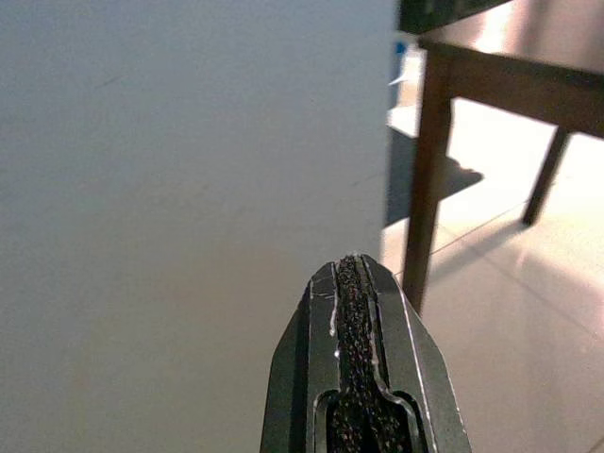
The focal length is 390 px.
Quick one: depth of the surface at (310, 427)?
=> 6.2 cm
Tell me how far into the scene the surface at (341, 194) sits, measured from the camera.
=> 40.4 cm
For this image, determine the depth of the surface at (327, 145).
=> 36.0 cm
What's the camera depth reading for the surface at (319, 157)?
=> 36.3 cm
